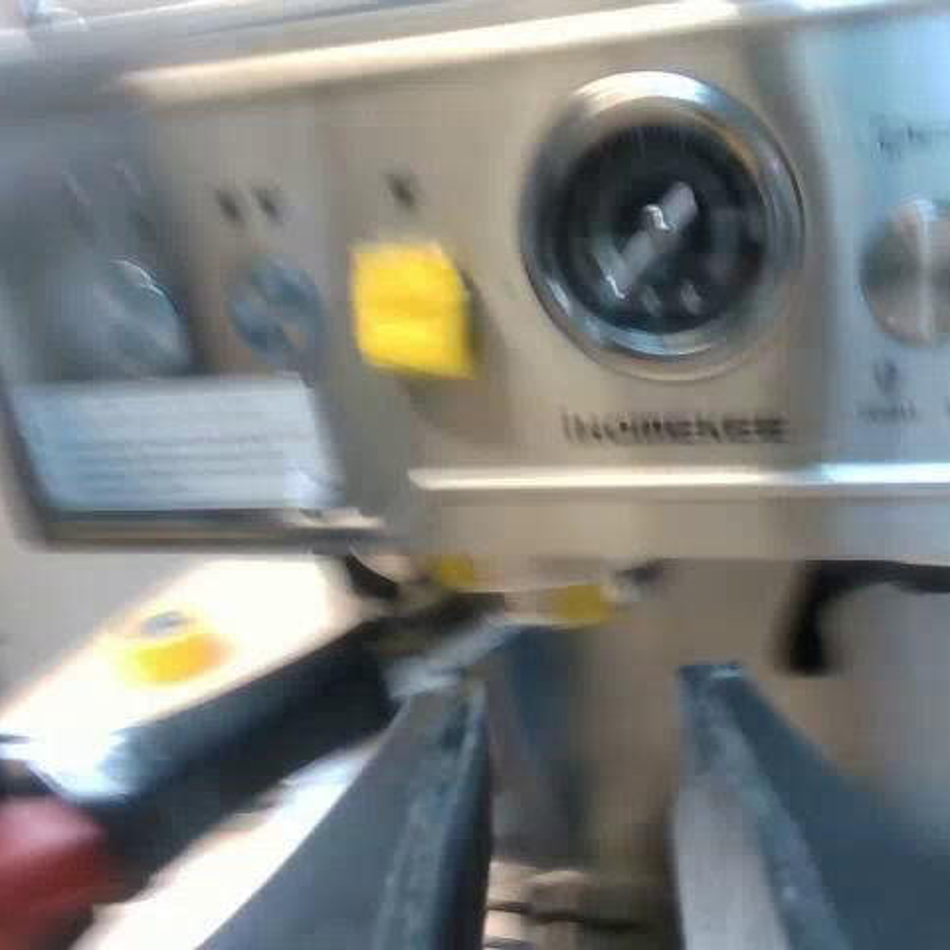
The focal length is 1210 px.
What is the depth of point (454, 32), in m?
0.211
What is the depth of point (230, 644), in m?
0.709
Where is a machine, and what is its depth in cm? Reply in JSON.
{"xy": [759, 307], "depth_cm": 21.0}
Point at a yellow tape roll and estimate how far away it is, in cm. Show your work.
Position in the image: (169, 648)
Opposite edges: (113, 661), (212, 636)
Size in pixels = √((212 − 113)² + (661 − 636)²) = 102 px
Physical size ≈ 5.8 cm
Depth = focal length × physical size / size in pixels = 1210 × 5.8 / 102 = 68.8 cm
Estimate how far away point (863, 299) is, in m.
0.205
